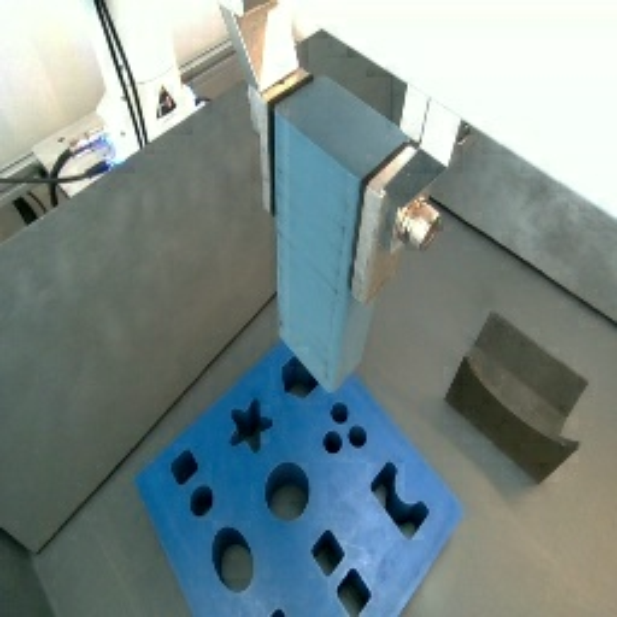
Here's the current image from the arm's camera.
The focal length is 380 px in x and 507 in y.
**depth from camera for the surface at (x=432, y=598)
I need it in centimeters. Answer in JSON.**
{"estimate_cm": 36.0}

**Guess how far the surface at (x=372, y=384) is from the lens. I need it in centimeters. Answer in JSON.**
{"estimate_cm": 47.1}

**Which is the closer of the two, the surface at (x=234, y=201) or the surface at (x=121, y=403)? Answer in JSON.**
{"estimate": "surface at (x=121, y=403)"}

